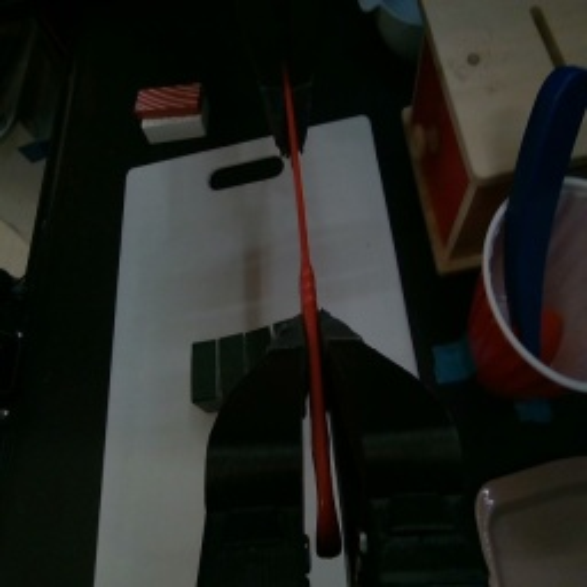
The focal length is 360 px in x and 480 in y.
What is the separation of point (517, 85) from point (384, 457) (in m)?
0.226

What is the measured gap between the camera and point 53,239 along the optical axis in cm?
39.0

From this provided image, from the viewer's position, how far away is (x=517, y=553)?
233 mm

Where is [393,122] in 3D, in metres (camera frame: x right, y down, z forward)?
(0.101, -0.134, 0.373)

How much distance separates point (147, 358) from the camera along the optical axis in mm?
325

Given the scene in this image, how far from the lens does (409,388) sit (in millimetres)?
85

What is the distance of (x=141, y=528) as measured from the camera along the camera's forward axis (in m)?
0.275

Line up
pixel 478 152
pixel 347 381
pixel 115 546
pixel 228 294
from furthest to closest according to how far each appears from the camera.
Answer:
pixel 228 294, pixel 115 546, pixel 478 152, pixel 347 381

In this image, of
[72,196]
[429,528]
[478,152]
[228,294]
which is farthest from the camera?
[72,196]

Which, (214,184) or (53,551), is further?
(214,184)

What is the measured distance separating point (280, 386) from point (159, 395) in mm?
254

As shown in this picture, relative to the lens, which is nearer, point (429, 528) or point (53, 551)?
point (429, 528)

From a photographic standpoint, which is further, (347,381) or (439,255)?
(439,255)

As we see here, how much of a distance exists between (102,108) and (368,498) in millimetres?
506

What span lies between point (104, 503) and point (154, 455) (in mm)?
48

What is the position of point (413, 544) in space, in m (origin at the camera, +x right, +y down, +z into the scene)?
(0.022, 0.035, 0.067)

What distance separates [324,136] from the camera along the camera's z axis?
1.246 feet

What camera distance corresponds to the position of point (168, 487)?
0.283 meters

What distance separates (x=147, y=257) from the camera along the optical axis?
362 mm

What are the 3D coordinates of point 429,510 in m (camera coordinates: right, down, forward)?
(0.027, 0.032, 0.071)

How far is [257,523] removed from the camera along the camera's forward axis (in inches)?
2.77

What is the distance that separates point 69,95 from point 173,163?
0.641 ft

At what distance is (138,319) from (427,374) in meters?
0.261
